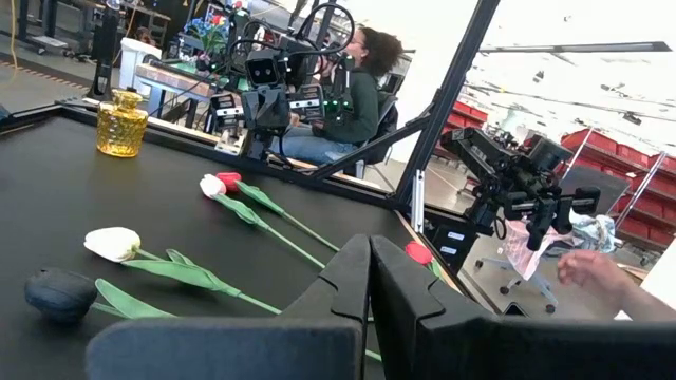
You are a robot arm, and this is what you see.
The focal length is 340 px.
Can you measure the pale pink tulip @ (220,184) to the point at (533,290) in centimetres?

Around 297.9 centimetres

Which would the camera see as farther away: the pale pink tulip @ (220,184) or the point at (469,232)?

The point at (469,232)

Would the point at (496,267) be more than 400 centimetres from the camera in this shot?

No

